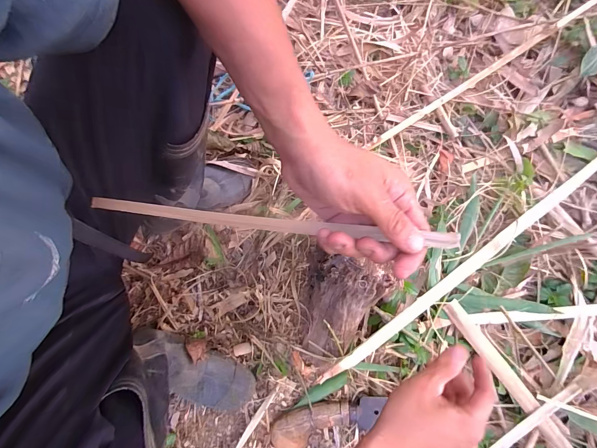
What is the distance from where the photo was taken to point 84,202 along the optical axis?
408 millimetres

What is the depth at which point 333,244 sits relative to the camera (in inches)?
9.50

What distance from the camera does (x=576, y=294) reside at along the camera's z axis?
0.658 metres

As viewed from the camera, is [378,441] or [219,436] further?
[219,436]

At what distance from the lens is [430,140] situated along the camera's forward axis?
2.515 ft

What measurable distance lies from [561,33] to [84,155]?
1.134m

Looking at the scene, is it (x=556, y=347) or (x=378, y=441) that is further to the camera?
(x=556, y=347)

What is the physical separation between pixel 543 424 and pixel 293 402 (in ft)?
1.575

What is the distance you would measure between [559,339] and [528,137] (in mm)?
472

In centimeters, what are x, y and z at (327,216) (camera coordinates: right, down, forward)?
(2.6, -0.6, 27.8)

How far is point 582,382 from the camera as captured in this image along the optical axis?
23.64 inches

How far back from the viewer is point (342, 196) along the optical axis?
22.4cm

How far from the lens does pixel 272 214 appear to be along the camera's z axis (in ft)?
2.057

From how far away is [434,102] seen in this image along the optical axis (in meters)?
0.754

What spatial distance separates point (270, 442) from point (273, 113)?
2.070 feet

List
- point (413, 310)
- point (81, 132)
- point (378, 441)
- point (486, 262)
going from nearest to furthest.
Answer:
point (378, 441) → point (81, 132) → point (413, 310) → point (486, 262)

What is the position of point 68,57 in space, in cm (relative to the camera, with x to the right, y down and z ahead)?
(-21.0, -15.3, 28.8)

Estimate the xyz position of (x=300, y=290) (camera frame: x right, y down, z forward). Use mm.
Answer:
(5, 131, 624)

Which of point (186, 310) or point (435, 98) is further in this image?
point (435, 98)

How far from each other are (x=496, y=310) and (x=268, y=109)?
656mm

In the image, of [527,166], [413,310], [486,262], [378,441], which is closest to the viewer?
[378,441]

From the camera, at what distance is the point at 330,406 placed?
0.606 m

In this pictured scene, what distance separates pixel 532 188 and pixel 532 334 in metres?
0.332
